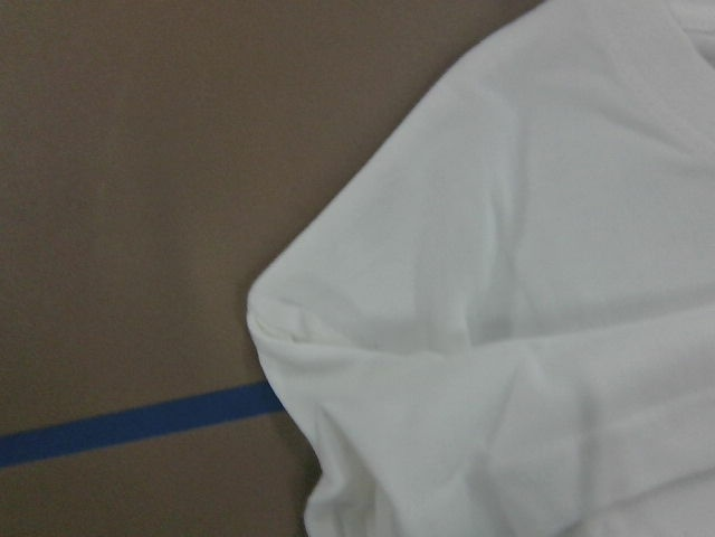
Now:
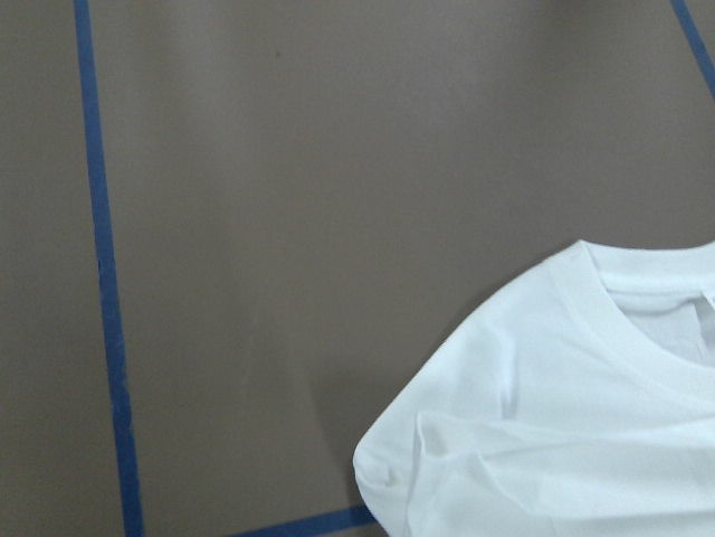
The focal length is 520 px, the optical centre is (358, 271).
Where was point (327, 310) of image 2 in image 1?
[229, 86]
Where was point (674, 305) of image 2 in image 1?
out of view
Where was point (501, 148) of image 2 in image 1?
out of view
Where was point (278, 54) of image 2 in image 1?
out of view
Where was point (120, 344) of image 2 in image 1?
out of view
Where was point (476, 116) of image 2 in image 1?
out of view
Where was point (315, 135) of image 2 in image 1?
out of view
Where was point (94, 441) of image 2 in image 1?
out of view
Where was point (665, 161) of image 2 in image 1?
out of view
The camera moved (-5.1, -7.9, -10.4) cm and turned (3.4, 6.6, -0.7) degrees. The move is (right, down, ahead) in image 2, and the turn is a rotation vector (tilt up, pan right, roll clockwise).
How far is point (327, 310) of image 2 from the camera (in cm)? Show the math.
In image 1: (229, 86)
Lens distortion: small
Corrected for the turn = (229, 86) rotated by (-3.4, -6.6, 0.7) degrees = (169, 112)
Disparity in y = 112 - 310 = -198 px
Pixels from centre = 112 - 271 = -159 px
Depth = (focal length * move down - pixels from centre * move ahead) / disparity = (520 * (-7.9) - (-159) * (-10.4)) / (-198) = (-4108 - 1653.6) / (-198) = -5761.6 / (-198) = 29.1 cm
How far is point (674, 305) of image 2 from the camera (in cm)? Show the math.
In image 1: out of view, so can't triangulate
Depth: about 29.8 cm
